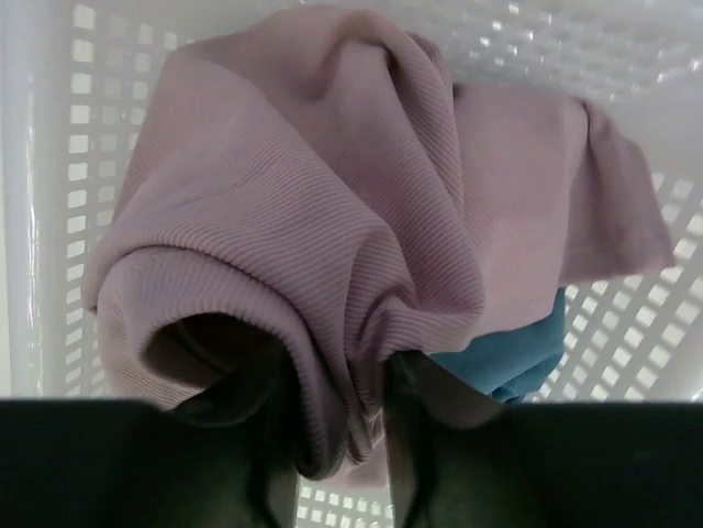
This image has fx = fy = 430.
**Please report the distance between the lens and the spot at [327, 94]. I need it in cm.**
13.7 centimeters

**how far past the spot at [342, 220] is the spot at [669, 37], depth-wise
I need it in cm.**
2.4 centimeters

**How much distance separates the camera from the spot at [468, 330], in cm?**
11.6 centimeters

**Depth comparison between the spot at [267, 114] and the spot at [422, 483]: which is farther?**
the spot at [267, 114]

**How far from the camera would you say the spot at [645, 440] is, in cm?**
3.2 centimeters

**What's the length of the vector from the spot at [327, 94] to the spot at [267, 114], in cm?**
2.6 centimeters

